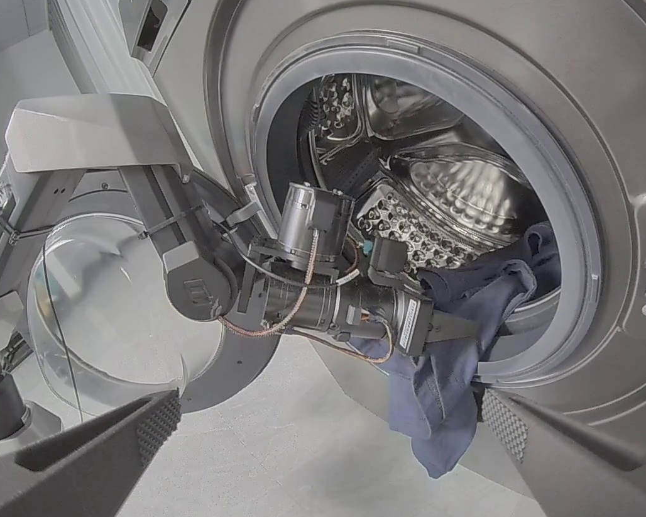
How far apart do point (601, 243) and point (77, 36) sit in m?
2.561

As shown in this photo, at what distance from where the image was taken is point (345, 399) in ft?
2.324

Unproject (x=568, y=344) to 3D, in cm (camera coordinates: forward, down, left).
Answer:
(18.3, 6.0, -16.1)

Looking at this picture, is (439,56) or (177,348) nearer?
(439,56)

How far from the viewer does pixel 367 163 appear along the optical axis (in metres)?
0.565

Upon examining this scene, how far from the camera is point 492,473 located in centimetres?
41.8

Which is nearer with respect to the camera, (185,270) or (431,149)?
(185,270)

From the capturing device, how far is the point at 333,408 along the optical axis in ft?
2.311

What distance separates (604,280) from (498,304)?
15.6 centimetres

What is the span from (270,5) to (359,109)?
1.293 ft

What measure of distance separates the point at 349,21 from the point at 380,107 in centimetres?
40.8

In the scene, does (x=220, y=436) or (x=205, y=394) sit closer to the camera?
(x=205, y=394)

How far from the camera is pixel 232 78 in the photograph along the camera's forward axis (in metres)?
0.268

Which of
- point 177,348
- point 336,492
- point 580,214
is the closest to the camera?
point 580,214

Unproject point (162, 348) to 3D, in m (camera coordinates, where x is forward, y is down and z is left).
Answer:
(0.462, 0.140, 0.243)

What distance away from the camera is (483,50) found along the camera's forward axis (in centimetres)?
12.0

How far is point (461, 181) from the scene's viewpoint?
1.653 feet

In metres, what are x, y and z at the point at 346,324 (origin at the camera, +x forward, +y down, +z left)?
(0.265, 0.054, -0.019)

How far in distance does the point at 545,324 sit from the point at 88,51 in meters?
2.463

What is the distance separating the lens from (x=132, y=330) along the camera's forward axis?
17.26 inches

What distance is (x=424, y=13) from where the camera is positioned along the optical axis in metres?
0.126

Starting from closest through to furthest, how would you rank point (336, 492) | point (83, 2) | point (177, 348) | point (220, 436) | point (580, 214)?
point (580, 214) < point (177, 348) < point (336, 492) < point (220, 436) < point (83, 2)

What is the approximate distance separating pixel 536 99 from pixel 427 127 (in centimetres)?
40.4
